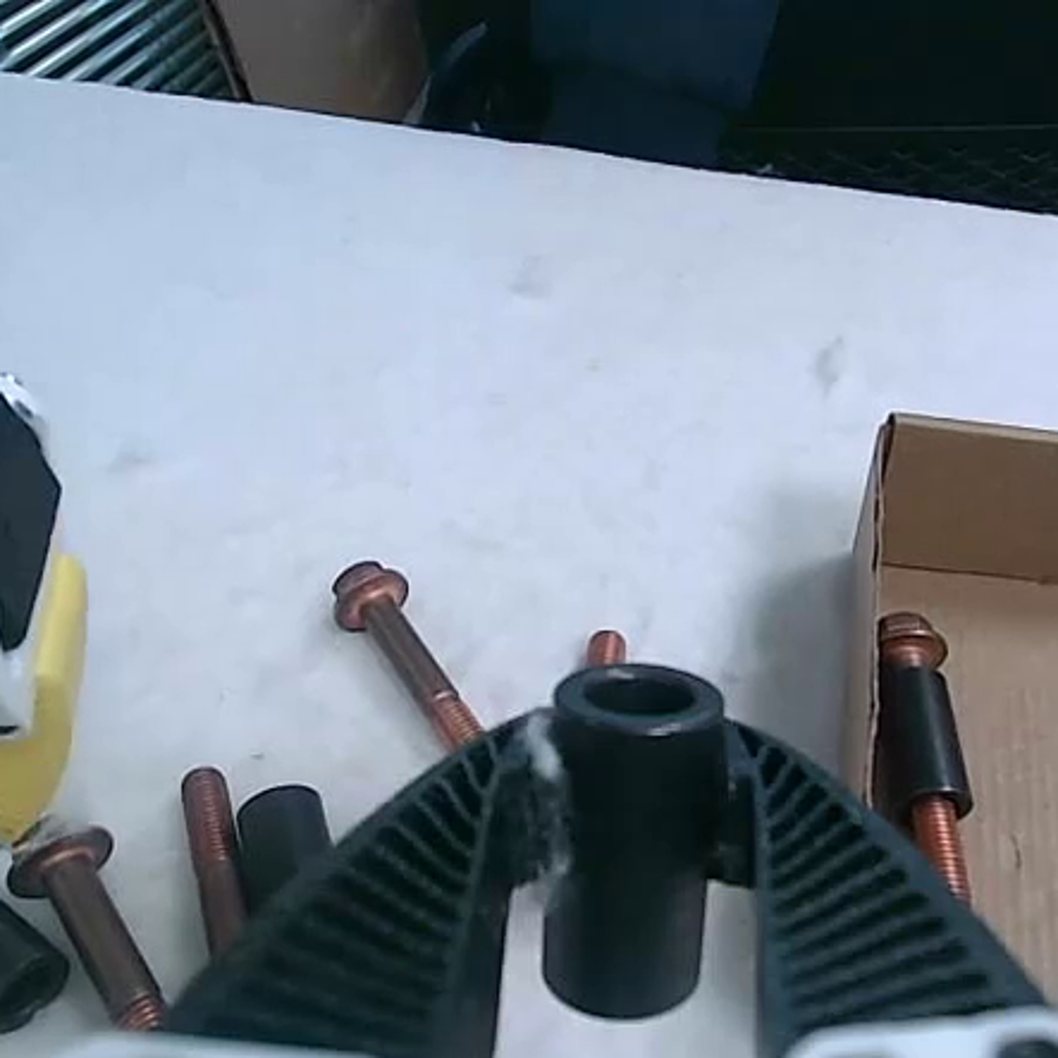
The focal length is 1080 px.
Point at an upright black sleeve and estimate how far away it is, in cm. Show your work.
Pixel: (641, 791)
Opposite edges: (601, 1015), (648, 665)
Span in the image = √((648 − 601)² + (1015 − 665)²) = 353 px
Actual span ≈ 4.1 cm
Depth = focal length × actual span ÷ span in the image = 1080 × 4.1 ÷ 353 = 12.5 cm
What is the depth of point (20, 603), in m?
0.154
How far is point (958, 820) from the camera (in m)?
0.251
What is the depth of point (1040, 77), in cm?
61.0
